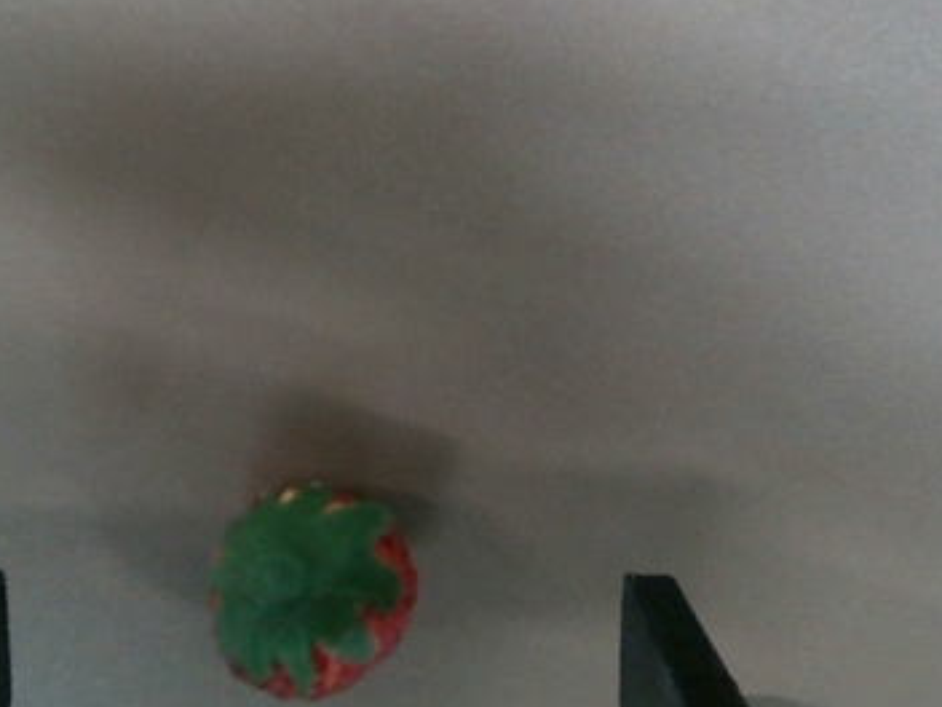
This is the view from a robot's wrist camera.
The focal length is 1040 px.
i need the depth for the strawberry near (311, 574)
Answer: 15 cm
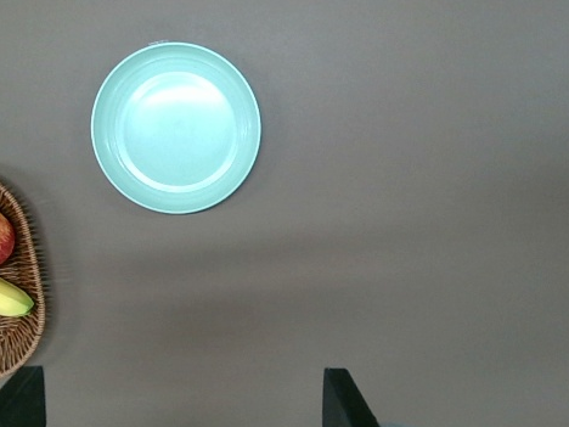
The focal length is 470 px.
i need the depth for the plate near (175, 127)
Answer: 57 cm
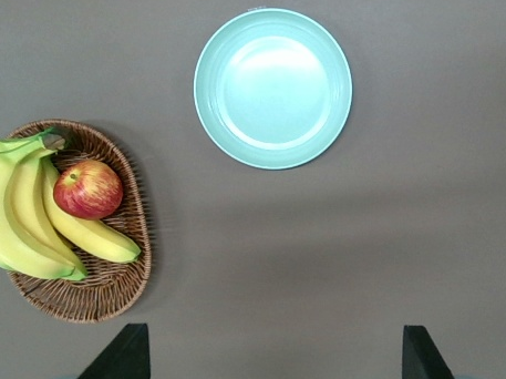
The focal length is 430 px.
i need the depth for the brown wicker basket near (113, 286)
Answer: 60 cm
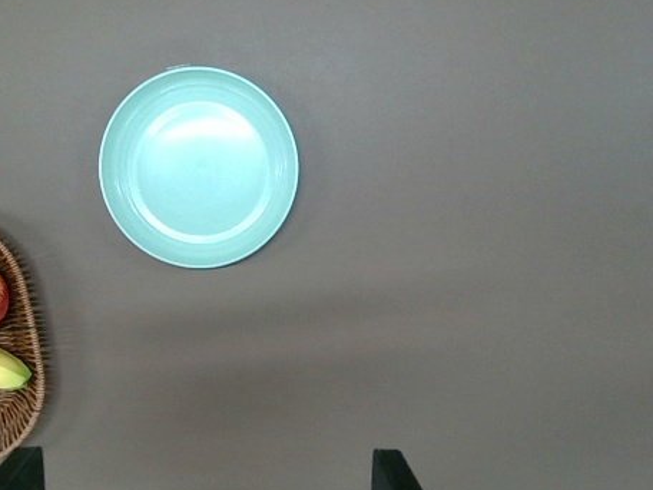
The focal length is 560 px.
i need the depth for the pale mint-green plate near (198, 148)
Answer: 57 cm
